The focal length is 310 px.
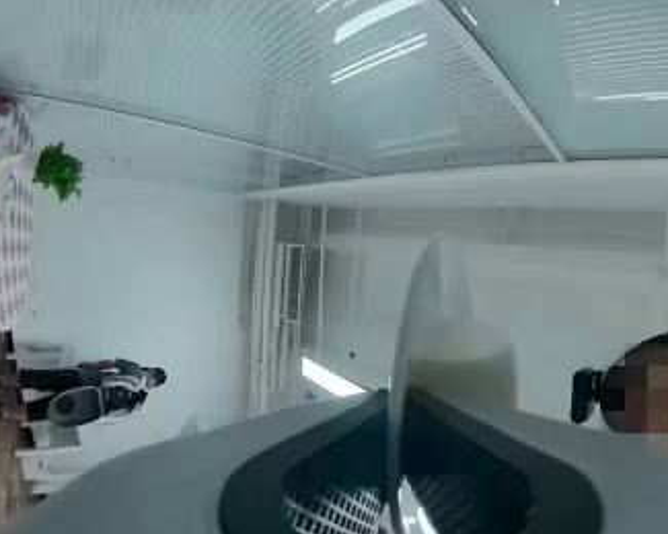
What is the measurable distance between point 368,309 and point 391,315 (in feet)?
1.048

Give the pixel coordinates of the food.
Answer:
(469, 374)

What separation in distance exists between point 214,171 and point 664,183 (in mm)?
2771

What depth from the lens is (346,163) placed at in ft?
5.548

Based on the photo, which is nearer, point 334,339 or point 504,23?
point 504,23

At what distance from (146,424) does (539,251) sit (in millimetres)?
4627

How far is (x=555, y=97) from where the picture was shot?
604 mm

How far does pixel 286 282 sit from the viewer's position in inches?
143.30

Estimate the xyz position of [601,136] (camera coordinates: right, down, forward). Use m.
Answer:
(0.865, -0.432, 0.725)

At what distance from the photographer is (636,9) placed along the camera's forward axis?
0.819 ft

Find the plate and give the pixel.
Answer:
(418, 337)

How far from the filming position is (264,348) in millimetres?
3843

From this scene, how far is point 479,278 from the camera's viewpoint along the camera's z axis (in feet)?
7.917

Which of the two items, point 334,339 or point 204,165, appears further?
point 334,339

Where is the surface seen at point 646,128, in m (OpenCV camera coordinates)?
(0.927, -0.420, 0.582)

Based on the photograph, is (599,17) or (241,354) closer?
(599,17)

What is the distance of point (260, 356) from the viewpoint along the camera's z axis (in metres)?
3.919

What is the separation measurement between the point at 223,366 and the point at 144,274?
1542mm

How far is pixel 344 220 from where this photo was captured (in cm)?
372.6
